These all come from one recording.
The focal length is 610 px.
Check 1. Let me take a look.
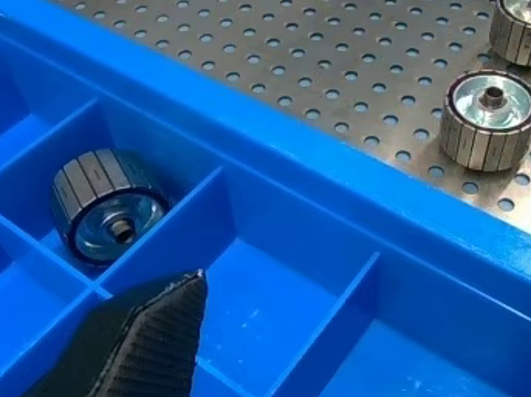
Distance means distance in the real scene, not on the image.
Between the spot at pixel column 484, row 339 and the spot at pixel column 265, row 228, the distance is 7 centimetres.
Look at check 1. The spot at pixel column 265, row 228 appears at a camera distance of 19 centimetres.
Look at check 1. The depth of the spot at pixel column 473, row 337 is 16 centimetres.
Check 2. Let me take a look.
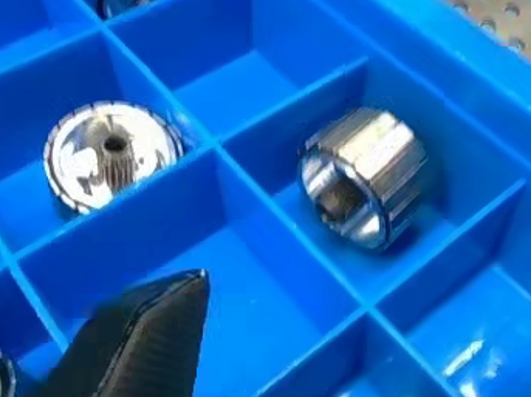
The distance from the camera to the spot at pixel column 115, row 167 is 17 centimetres.
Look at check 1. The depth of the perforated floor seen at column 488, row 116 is 22 centimetres.
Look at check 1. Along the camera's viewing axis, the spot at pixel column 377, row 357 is 18 centimetres out.
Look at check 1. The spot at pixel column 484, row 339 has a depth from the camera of 15 centimetres.
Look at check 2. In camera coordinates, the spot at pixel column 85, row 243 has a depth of 16 centimetres.
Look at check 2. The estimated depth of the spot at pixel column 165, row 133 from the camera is 18 centimetres.
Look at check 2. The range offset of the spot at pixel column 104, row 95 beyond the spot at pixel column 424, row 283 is 5 centimetres.
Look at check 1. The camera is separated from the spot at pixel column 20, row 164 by 19 centimetres.
